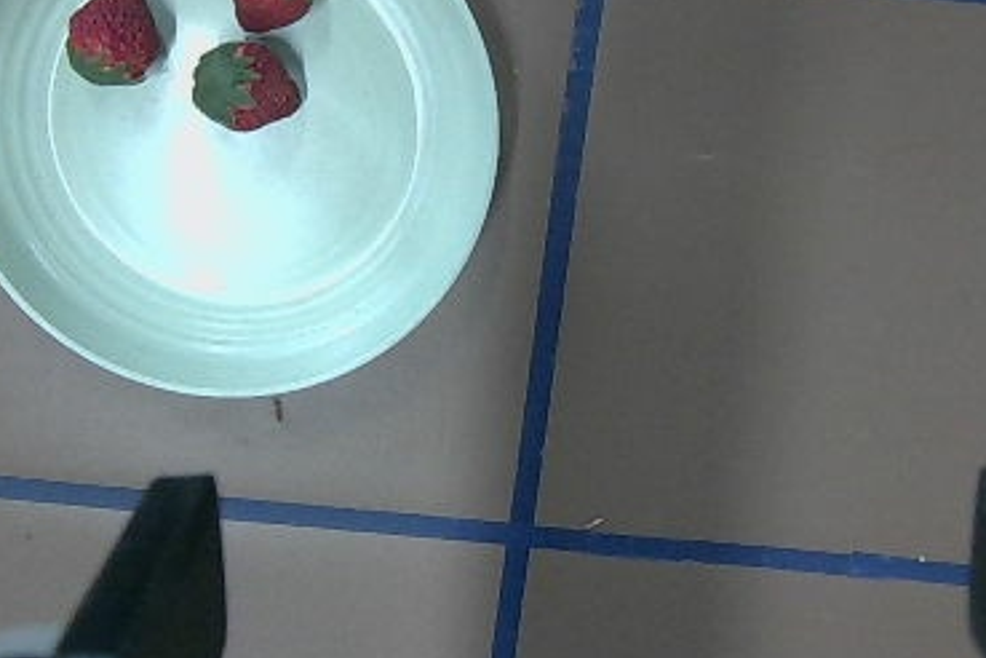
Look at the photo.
In 3D, how far are the fingertips from the plate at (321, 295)? Answer in cm. Round it. Write numbers in words.

thirty-three centimetres

